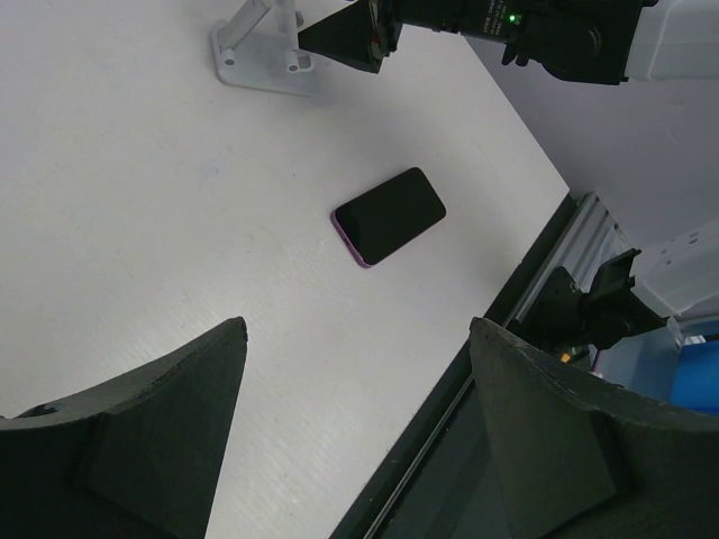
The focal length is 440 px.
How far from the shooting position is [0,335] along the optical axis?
28.3cm

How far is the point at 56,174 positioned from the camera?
32.5cm

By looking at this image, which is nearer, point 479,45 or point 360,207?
point 360,207

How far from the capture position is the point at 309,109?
1.545ft

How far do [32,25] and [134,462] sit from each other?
41.6 centimetres

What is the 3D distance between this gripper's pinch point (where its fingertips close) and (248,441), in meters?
0.244

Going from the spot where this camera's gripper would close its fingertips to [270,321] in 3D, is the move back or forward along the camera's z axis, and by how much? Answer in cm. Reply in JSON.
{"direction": "forward", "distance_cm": 23.3}

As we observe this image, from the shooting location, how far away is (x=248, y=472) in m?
0.340

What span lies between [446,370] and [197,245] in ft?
0.931

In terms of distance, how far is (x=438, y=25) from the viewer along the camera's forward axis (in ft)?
1.186

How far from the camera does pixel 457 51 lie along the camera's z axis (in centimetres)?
64.9

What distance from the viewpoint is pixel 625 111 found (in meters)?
0.650

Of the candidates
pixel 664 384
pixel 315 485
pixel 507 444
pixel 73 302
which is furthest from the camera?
pixel 664 384

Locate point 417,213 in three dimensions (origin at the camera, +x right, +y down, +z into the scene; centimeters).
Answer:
(6.3, -7.2, 50.5)

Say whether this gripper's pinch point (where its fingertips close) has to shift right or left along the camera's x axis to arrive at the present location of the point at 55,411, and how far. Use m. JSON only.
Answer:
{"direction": "left", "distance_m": 0.050}

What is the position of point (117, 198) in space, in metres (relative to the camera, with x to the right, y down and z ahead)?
(-0.192, -0.062, 0.344)

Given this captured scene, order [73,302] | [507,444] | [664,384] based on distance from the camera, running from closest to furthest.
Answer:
[507,444] → [73,302] → [664,384]

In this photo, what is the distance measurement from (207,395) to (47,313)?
0.257m

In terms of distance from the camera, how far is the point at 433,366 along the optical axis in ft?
1.529

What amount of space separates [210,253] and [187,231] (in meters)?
0.026

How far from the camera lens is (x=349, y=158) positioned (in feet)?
1.582

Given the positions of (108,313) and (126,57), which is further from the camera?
(126,57)

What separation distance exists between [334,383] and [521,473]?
30.9cm

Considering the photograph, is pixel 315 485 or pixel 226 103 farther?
pixel 226 103

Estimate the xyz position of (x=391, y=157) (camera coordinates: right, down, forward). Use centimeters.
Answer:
(3.4, -14.0, 51.7)

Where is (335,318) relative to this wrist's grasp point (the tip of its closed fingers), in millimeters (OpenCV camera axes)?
(-24, 22, 269)
